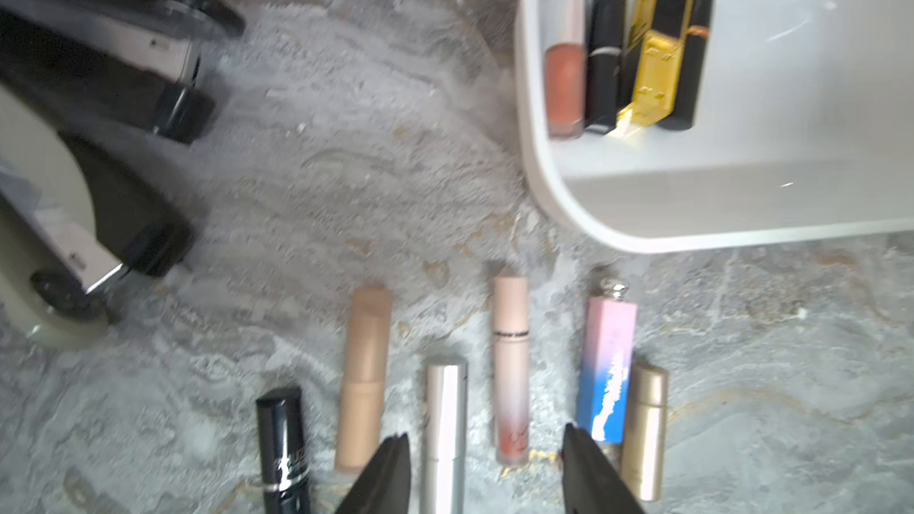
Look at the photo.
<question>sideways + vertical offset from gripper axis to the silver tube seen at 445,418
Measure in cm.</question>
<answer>Left by 2.0 cm, down by 6.9 cm.</answer>
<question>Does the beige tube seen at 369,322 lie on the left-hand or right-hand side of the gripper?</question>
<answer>Left.</answer>
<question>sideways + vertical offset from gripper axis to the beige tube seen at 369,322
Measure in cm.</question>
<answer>Left by 5.6 cm, down by 3.1 cm.</answer>
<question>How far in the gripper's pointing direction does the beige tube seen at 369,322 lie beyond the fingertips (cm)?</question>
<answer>~8.3 cm.</answer>
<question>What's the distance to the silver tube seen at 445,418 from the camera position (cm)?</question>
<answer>~18.2 cm.</answer>
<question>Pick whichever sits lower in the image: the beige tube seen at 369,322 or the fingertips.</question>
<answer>The fingertips.</answer>
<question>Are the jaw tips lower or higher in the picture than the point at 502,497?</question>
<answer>Higher.</answer>
